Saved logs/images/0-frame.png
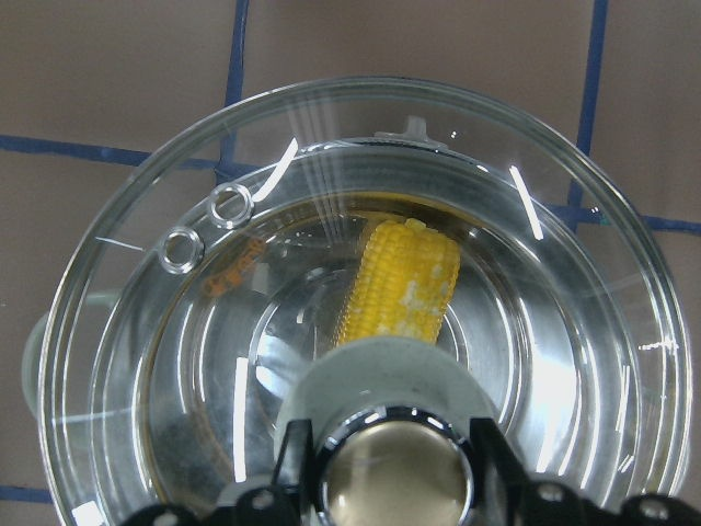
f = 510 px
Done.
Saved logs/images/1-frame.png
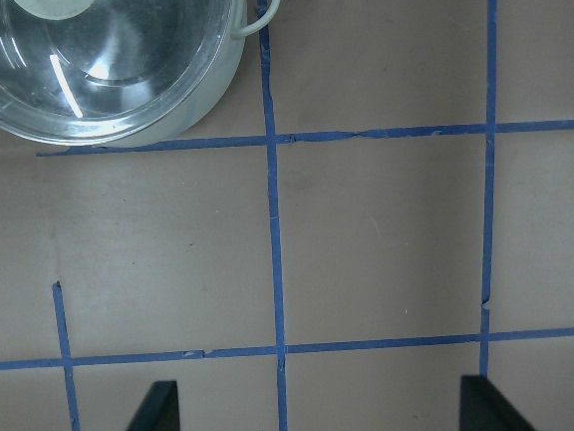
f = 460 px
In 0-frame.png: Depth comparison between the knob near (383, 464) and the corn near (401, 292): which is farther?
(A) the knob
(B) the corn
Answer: (B)
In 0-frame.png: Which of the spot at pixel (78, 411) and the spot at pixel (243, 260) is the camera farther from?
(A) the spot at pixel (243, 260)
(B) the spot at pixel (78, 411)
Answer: (A)
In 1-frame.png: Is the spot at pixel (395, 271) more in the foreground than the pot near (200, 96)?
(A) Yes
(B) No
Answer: (B)
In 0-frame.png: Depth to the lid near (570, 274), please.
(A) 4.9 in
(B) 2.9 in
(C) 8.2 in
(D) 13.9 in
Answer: (C)
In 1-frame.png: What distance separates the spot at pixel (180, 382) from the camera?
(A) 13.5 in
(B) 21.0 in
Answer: (B)
